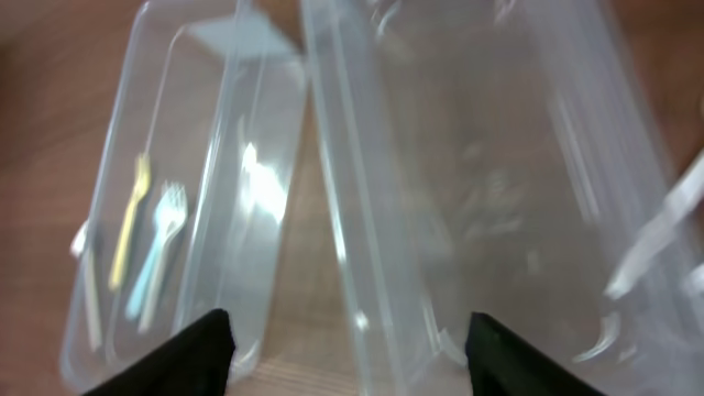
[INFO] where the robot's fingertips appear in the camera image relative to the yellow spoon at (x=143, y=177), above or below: Below.
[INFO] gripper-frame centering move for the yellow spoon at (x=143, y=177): Left 9.8 inches, down 3.4 inches.
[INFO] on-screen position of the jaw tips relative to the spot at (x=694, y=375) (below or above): Above.
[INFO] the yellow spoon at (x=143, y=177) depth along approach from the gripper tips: 12.8 inches.
